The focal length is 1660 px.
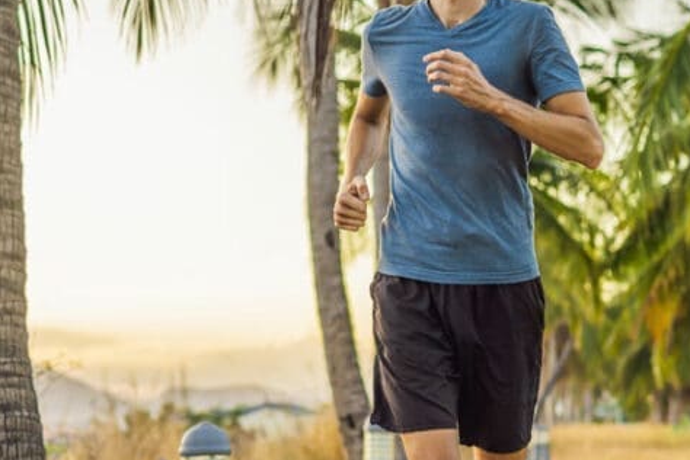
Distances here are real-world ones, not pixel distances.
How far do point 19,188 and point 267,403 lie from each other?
15.0 meters

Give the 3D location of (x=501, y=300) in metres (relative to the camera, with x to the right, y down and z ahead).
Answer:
(0.42, 0.19, 4.47)

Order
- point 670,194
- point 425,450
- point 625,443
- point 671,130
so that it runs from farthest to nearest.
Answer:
point 625,443 > point 670,194 > point 671,130 > point 425,450

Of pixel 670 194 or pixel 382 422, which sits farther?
pixel 670 194

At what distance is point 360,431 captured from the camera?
15113mm

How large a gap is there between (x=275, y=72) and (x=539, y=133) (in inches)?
634

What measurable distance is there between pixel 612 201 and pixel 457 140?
69.1ft

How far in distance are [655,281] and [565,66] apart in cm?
2322

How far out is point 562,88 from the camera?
4358mm

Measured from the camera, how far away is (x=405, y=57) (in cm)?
455

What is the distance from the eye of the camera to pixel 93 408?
16.7 metres

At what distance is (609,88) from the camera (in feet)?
80.4

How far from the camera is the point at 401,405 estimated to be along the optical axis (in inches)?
176

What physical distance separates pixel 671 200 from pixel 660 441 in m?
28.2

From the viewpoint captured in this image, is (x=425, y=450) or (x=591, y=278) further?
(x=591, y=278)

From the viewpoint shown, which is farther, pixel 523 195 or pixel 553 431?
pixel 553 431

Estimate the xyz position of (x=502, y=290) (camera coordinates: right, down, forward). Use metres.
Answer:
(0.42, 0.16, 4.48)

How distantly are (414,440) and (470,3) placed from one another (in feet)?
3.95

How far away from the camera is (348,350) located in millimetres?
15022

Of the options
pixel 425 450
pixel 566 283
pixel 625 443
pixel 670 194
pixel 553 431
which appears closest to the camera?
pixel 425 450

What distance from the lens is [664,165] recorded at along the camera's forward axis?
20.1 metres

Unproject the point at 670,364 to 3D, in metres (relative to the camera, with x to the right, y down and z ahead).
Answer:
(6.83, 2.83, 34.90)

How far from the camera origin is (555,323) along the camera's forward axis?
44147 millimetres
